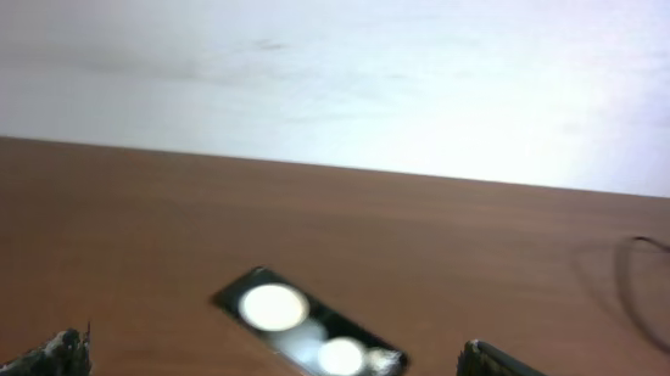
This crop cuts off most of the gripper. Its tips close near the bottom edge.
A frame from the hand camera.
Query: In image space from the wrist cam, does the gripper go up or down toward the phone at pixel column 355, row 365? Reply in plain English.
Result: Aiming the end effector at the phone requires, in the camera image, a move down.
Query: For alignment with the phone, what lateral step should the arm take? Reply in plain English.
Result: Laterally, the phone lies away from the gripper tips by 2.3 inches right.
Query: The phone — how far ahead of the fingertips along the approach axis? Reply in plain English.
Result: Depth-wise, along the approach, the phone lies in front of the fingers by 6.2 inches.
